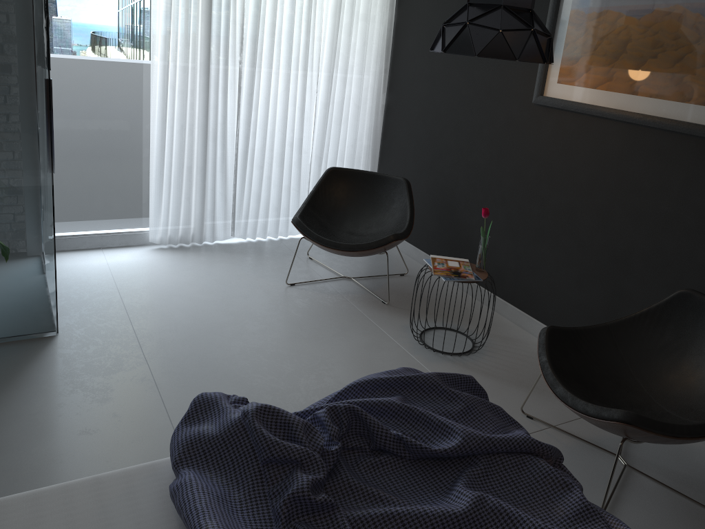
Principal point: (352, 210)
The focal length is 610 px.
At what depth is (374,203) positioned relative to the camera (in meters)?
4.31

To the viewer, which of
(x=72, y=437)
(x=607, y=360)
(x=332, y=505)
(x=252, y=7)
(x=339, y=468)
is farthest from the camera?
(x=252, y=7)

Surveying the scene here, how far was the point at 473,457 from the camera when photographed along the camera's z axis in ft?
5.24

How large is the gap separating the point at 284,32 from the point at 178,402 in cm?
277

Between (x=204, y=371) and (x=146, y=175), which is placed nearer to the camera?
(x=204, y=371)

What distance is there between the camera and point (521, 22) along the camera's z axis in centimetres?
277

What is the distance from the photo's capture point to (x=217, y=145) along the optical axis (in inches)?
173

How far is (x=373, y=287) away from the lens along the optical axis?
4082 mm

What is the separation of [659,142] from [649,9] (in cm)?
63

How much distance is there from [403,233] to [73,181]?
2239mm

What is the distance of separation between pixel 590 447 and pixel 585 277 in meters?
0.95

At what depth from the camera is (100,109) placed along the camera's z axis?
159 inches

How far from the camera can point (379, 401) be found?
5.64 feet

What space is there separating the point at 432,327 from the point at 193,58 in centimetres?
238

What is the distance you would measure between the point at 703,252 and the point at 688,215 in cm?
18

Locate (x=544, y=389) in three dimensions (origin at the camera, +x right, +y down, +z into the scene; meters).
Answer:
(0.97, 0.90, 3.06)

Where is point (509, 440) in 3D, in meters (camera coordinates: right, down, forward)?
(0.41, 0.60, 1.60)

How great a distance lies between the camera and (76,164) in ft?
13.3

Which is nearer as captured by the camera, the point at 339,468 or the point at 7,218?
the point at 339,468

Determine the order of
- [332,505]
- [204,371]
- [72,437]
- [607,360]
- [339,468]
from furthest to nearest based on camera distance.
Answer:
[204,371], [607,360], [72,437], [339,468], [332,505]

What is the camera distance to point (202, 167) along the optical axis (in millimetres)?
4337

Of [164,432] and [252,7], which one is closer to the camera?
[164,432]

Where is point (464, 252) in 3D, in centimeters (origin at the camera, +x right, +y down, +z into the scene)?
(77, 29, 416)
